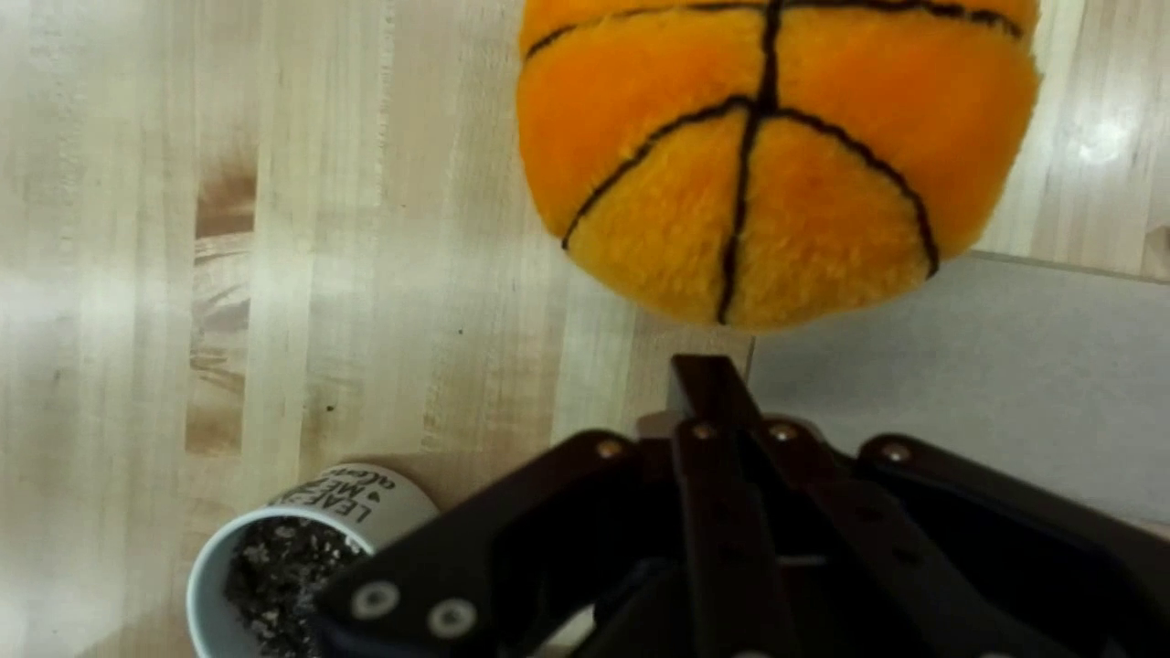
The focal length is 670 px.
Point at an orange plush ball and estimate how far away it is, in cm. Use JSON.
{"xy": [822, 182], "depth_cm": 14.2}
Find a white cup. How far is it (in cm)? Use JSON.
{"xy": [393, 497], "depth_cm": 25.2}
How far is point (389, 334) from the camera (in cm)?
27.0
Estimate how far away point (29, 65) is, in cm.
27.9
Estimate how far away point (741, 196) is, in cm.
14.5
